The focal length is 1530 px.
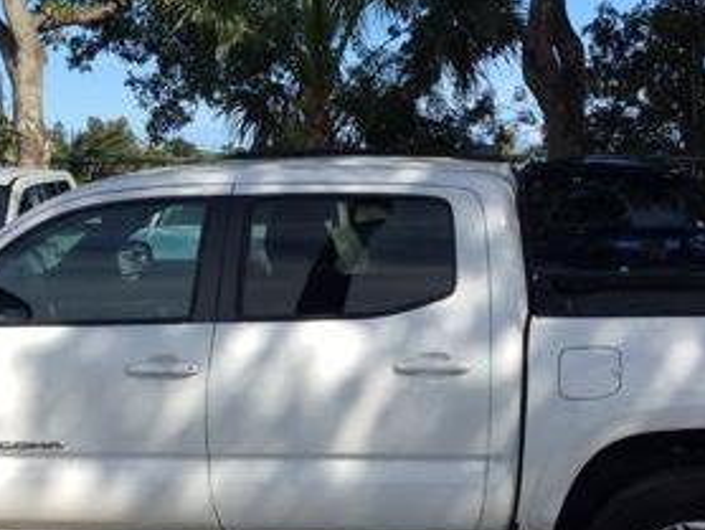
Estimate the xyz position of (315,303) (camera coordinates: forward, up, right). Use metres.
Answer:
(5.44, -0.14, -0.13)

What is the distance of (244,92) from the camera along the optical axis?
16.4 meters

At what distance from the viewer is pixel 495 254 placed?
5370mm

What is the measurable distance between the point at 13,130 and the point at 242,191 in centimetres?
1446

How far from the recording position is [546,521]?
207 inches

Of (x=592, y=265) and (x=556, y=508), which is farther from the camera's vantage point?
(x=592, y=265)

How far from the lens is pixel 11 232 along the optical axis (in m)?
5.59

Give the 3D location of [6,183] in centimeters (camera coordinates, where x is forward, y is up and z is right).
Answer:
(1221, 64, -274)

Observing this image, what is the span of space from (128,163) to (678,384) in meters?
15.5

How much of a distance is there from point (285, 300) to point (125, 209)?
683 millimetres

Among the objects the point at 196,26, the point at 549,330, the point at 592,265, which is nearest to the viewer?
the point at 549,330

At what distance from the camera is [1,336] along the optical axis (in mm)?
5496

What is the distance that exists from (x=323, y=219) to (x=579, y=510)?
139 cm

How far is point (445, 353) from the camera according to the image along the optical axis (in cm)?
526

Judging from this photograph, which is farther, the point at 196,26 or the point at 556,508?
the point at 196,26

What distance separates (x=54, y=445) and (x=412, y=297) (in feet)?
4.52

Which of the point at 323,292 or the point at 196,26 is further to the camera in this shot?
the point at 196,26

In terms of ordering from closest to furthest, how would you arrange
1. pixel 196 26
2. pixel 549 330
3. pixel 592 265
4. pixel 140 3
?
pixel 549 330
pixel 592 265
pixel 196 26
pixel 140 3

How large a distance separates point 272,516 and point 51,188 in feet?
26.5

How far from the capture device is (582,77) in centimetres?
1756

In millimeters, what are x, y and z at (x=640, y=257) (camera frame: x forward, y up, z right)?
(11010, 51, 2059)

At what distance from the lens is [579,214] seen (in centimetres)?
1169

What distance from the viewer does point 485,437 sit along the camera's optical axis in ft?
17.2
